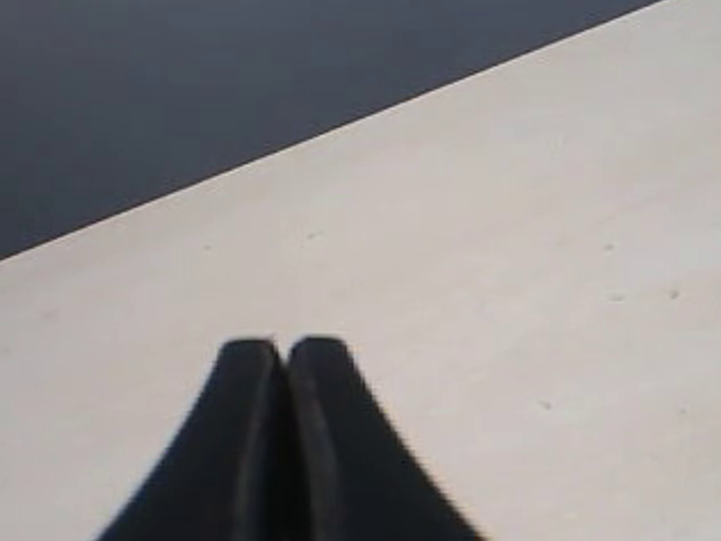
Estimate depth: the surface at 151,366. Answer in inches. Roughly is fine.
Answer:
22
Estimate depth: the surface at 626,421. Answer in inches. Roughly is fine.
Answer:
17
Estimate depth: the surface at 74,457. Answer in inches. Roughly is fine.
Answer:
20
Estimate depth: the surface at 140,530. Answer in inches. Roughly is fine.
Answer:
3
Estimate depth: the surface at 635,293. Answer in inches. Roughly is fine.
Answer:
19
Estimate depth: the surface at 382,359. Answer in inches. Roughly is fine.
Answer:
20
